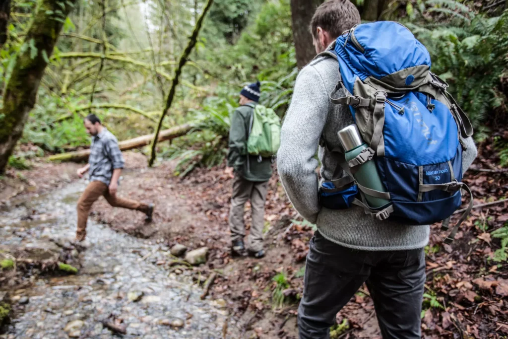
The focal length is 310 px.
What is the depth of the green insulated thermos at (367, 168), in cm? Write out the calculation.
Edge pixels: (345, 127), (380, 208)
Real size parallel to the image plane ≈ 41.3 cm
Size in pixels = √((380 - 345)² + (208 - 127)²) = 88 px
Distance = focal length · real size / size in pixels = 310 · 41.3 / 88 = 145.5 cm
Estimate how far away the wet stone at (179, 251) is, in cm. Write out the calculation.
Edge pixels: (169, 249), (187, 249)
Real size parallel to the image plane ≈ 28.1 cm
Size in pixels = 187 - 169 = 18 px
Distance = focal length · real size / size in pixels = 310 · 28.1 / 18 = 483.9 cm
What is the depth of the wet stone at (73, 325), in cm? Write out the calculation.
Edge pixels: (64, 328), (84, 323)
Real size parallel to the image plane ≈ 21.4 cm
Size in pixels = √((84 - 64)² + (328 - 323)²) = 21 px
Distance = focal length · real size / size in pixels = 310 · 21.4 / 21 = 315.9 cm
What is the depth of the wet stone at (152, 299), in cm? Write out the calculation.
Edge pixels: (141, 299), (160, 299)
Real size parallel to the image plane ≈ 23.1 cm
Size in pixels = 160 - 141 = 19 px
Distance = focal length · real size / size in pixels = 310 · 23.1 / 19 = 376.9 cm
